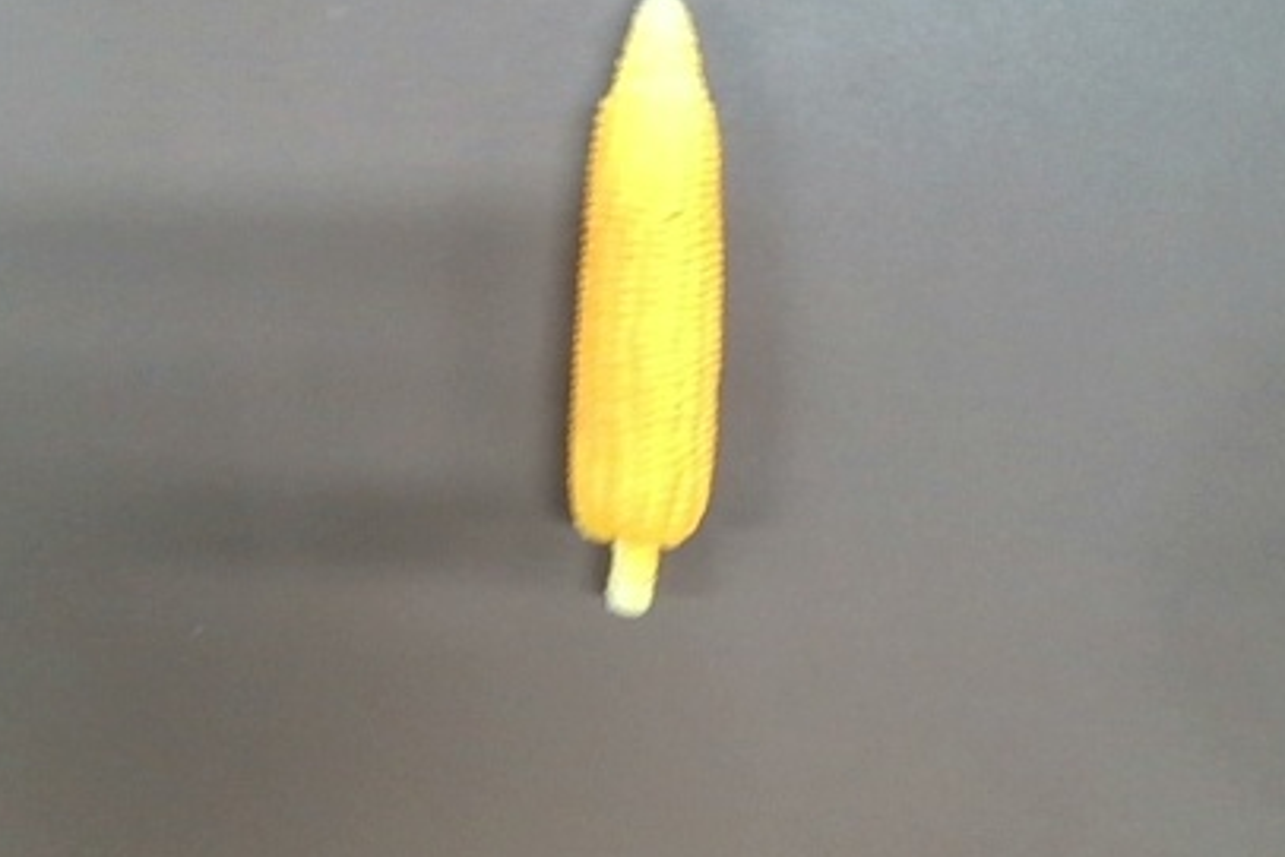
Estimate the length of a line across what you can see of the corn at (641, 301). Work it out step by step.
Actual span ≈ 4.8 cm
Opposite edges: (576, 298), (721, 306)
Span in the image = √((721 − 576)² + (306 − 298)²) = 145 px
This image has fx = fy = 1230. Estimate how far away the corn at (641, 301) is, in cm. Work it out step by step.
Depth = focal length × actual span ÷ span in the image = 1230 × 4.8 ÷ 145 = 40.7 cm
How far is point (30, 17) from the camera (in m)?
0.415
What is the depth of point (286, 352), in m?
0.449
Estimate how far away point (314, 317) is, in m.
0.443
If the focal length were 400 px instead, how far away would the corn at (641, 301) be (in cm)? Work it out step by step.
Depth = focal length × actual span ÷ span in the image = 400 × 4.8 ÷ 145 = 13.2 cm
